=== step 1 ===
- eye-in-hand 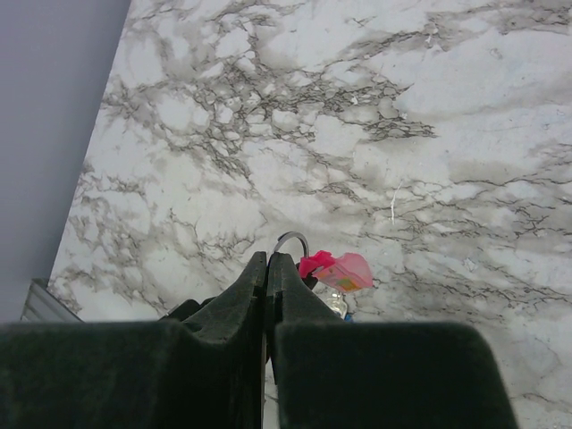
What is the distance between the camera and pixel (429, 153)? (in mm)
317 mm
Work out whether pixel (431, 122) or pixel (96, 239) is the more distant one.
Pixel (96, 239)
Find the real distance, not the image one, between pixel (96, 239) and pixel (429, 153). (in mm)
502 mm
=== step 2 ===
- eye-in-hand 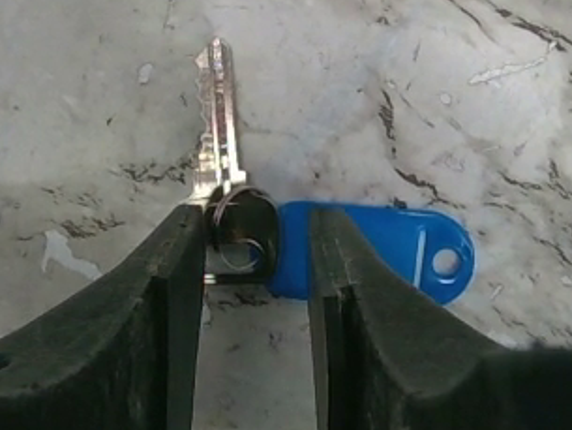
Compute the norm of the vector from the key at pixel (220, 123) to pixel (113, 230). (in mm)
34 mm
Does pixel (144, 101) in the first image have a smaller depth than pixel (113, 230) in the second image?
Nope
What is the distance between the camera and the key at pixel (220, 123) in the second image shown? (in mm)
158 mm
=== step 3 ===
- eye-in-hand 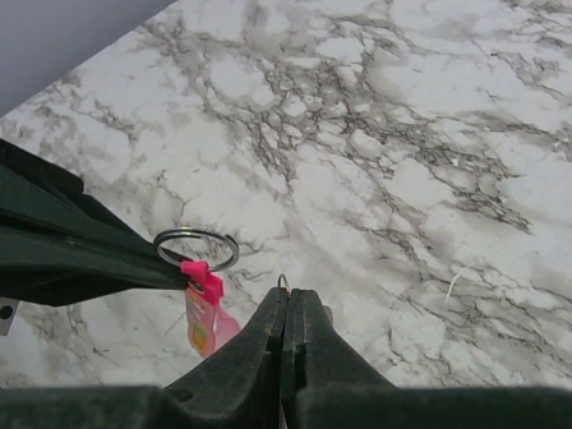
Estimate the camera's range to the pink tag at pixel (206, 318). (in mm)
214 mm
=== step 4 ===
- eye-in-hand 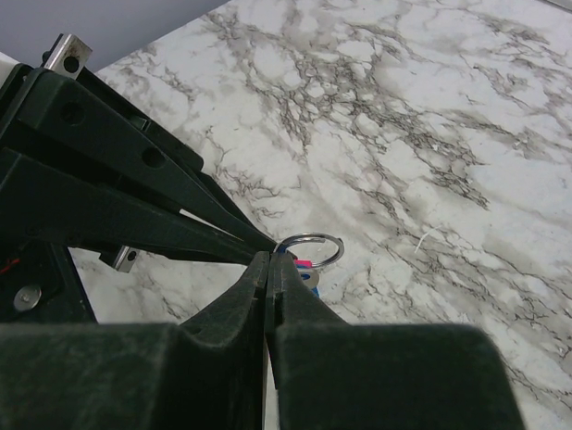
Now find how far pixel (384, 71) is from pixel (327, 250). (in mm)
272 mm
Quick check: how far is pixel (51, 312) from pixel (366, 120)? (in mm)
410 mm
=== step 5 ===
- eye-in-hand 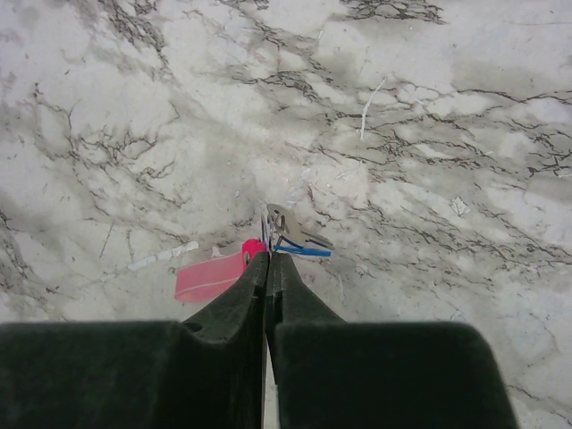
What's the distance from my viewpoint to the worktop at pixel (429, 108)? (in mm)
216 mm
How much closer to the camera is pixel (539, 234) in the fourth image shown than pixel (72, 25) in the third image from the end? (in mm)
328 mm
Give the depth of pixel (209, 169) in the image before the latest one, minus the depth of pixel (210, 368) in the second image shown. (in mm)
270 mm
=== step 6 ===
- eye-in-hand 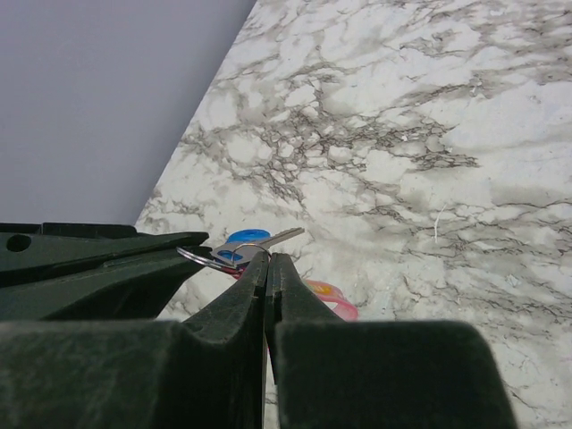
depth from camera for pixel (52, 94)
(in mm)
576 mm
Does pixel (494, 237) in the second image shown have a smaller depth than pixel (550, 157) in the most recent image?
Yep
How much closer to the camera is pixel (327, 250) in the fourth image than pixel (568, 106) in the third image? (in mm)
77 mm
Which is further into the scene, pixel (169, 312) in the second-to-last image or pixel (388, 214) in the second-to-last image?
Pixel (169, 312) in the second-to-last image
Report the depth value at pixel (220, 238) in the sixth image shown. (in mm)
521 mm
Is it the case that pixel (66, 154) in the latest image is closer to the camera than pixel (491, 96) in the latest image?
Nope
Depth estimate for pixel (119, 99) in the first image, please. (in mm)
574 mm
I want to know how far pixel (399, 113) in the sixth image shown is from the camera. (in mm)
426 mm
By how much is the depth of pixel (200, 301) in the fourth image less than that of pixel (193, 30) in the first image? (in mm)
146 mm
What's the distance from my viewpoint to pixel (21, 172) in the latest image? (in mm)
570 mm
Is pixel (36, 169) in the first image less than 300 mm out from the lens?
Nope
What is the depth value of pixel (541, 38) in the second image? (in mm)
154 mm
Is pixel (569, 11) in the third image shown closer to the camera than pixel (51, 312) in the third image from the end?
Nope
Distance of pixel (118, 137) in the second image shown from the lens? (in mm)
160 mm
